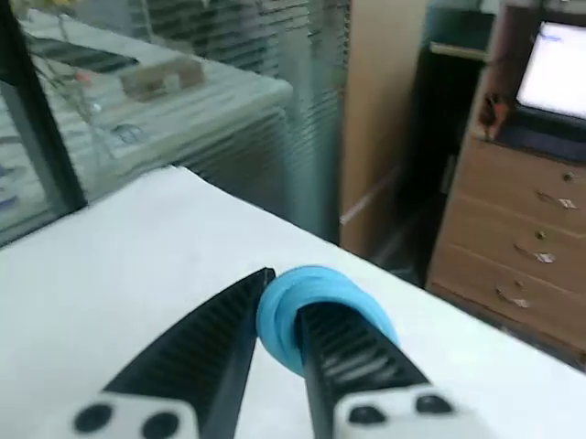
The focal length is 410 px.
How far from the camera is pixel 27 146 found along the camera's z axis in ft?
2.03

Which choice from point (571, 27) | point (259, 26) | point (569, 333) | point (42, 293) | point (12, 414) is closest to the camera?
point (12, 414)

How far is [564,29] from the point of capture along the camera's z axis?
1101 millimetres

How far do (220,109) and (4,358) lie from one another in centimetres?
60.6

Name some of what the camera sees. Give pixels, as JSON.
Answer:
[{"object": "blue ring-shaped roll", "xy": [314, 283]}]

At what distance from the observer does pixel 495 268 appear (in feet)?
4.45

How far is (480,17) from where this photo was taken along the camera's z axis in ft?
5.93

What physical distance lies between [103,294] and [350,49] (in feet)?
2.91

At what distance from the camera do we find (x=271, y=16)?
2.954ft

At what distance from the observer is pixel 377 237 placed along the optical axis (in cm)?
179.7

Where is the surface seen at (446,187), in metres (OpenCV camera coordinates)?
(0.720, -0.163, 2.057)

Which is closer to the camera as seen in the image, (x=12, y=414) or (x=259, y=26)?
(x=12, y=414)

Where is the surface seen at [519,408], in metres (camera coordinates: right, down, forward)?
(0.220, 0.191, 0.418)

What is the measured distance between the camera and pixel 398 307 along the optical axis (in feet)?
1.71

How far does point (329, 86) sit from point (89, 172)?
27.53 inches

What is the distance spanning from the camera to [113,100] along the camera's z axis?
69.0 cm

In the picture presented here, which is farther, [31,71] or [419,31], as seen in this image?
[419,31]

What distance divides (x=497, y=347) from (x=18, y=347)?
0.55 m
